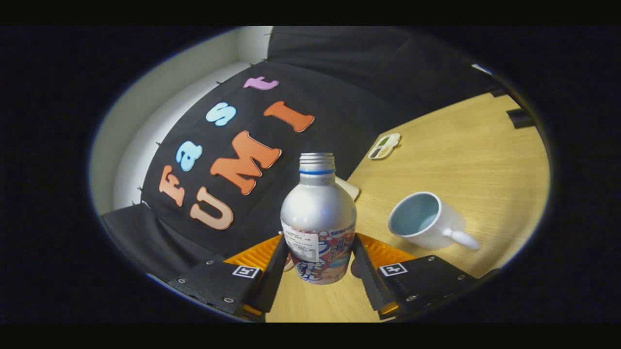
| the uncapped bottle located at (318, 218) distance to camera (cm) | 10.2 |
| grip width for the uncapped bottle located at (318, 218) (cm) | 5.6 |
